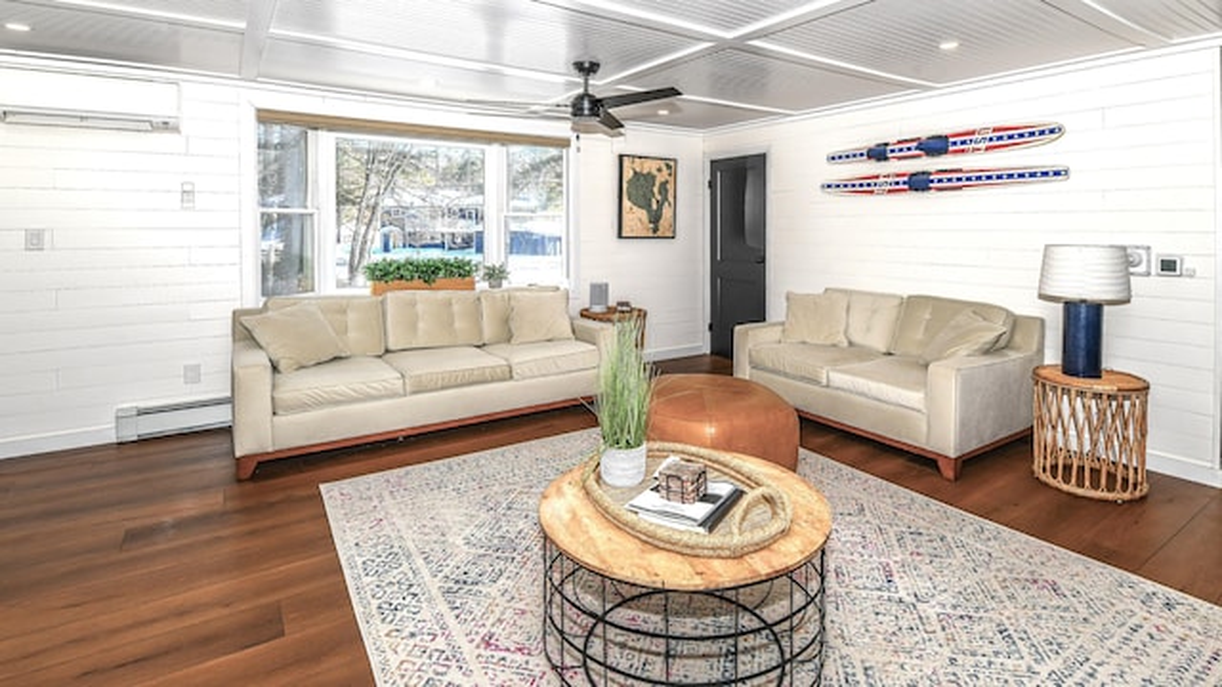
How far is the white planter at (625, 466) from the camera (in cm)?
227.9
